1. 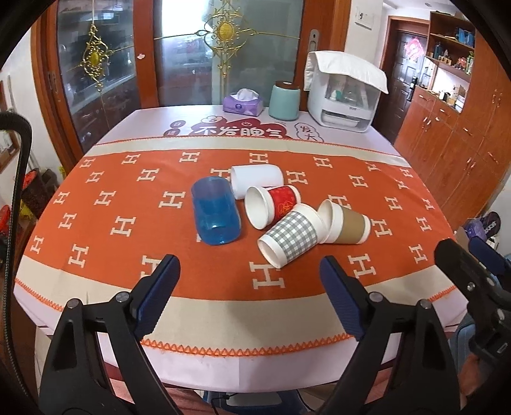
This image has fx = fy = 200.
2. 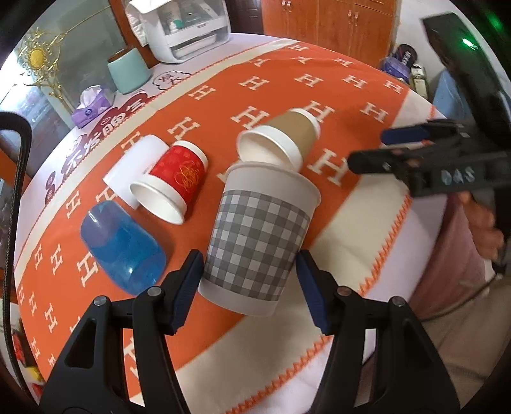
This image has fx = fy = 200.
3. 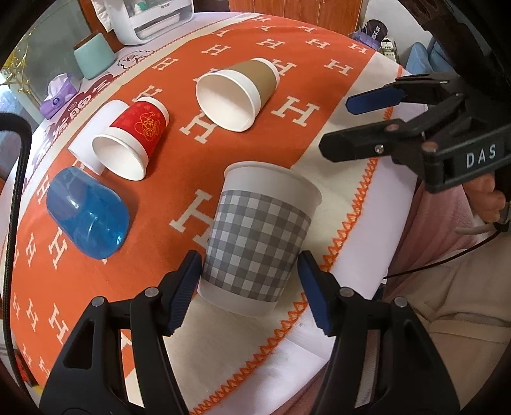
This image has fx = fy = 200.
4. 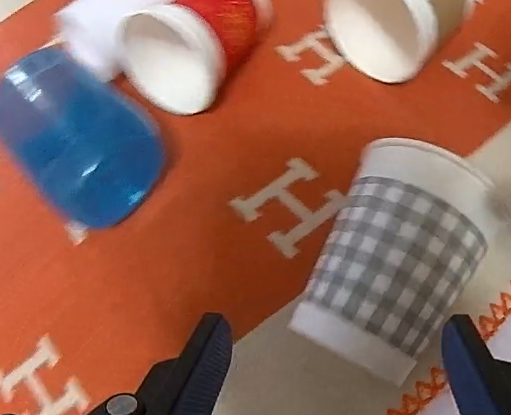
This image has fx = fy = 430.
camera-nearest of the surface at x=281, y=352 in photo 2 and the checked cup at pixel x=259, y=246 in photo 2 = the checked cup at pixel x=259, y=246 in photo 2
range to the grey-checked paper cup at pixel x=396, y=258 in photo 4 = 15cm
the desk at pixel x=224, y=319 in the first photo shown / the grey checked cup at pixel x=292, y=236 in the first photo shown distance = 15cm
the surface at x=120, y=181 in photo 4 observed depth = 22cm
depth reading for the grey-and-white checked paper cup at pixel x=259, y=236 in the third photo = 11cm
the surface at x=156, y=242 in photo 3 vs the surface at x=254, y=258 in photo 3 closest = the surface at x=254, y=258 in photo 3
